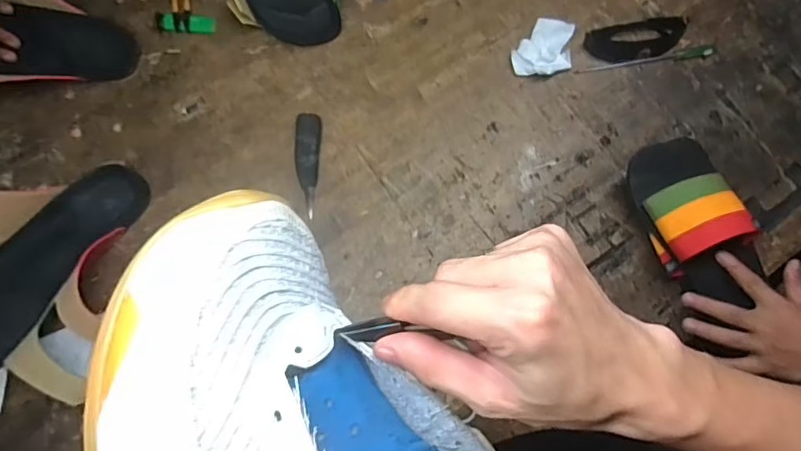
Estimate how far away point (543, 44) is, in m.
0.71
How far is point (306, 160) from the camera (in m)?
0.66
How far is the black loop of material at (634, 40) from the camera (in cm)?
72.9
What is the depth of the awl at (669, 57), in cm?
72.4
